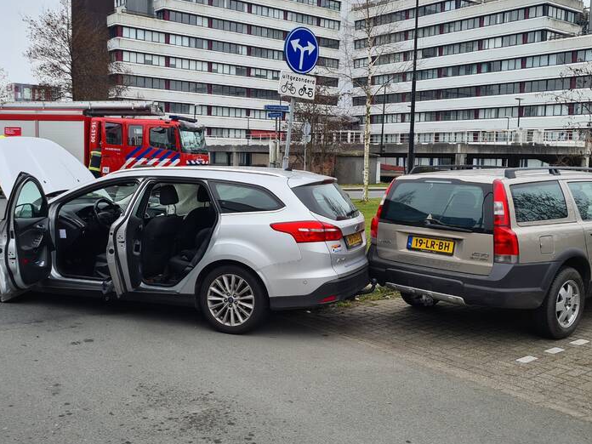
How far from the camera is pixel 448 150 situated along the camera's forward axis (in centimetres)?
5079

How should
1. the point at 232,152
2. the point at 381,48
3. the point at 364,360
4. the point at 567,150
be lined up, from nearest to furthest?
the point at 364,360, the point at 381,48, the point at 567,150, the point at 232,152

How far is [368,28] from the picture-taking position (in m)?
19.9

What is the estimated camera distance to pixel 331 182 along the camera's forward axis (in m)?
6.80

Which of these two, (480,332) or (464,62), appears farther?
(464,62)

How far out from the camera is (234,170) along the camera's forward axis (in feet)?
21.4

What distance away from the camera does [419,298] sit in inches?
288

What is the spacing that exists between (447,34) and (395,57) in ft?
25.2

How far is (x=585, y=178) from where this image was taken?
6.82 m

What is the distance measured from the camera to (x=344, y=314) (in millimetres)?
7105

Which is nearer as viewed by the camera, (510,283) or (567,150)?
(510,283)

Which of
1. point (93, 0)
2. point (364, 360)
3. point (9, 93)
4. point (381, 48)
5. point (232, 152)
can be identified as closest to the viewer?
point (364, 360)

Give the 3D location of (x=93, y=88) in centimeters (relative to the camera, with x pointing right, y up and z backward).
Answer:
(-1179, 773, -3688)

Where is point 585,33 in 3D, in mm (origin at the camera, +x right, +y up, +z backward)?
(30471, 19836, -67807)

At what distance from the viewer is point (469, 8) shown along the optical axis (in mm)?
74927

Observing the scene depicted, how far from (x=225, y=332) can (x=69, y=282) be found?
1.90 metres

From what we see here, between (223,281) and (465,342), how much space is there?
236 centimetres

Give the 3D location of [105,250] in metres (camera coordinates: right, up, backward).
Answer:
(-2.21, -0.33, -7.36)

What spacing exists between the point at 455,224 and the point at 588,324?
1993 mm

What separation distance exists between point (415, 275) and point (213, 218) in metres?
2.30

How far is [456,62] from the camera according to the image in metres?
77.0

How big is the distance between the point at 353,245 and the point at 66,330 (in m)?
2.89

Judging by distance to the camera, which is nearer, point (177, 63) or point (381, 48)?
point (381, 48)
